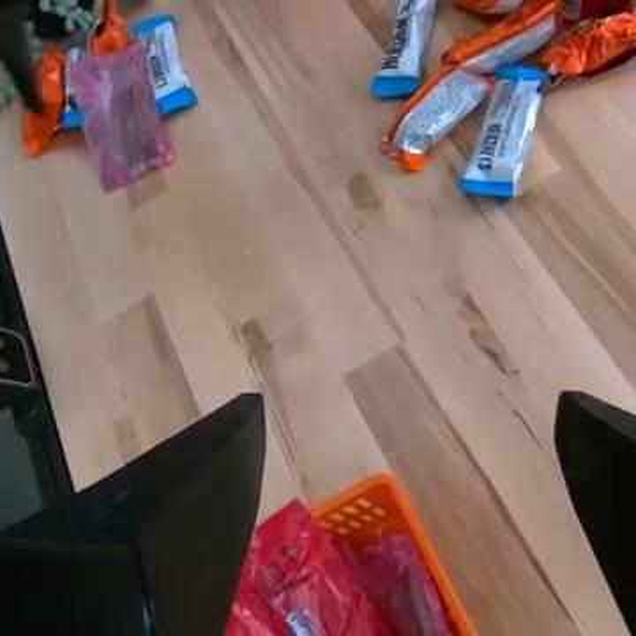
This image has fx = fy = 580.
> To find the pink-red packet at (124, 126) in a copy of this photo flipped top-to-bottom, should you look on the left or right?
left
> Coming at the pink-red packet at (124, 126) from the same side as the orange candy packet at (603, 43): is that the left or right in the camera image?
right
> Would it be wrong to say the gripper is to the left of the orange candy packet at (603, 43) in the wrist camera image?
no
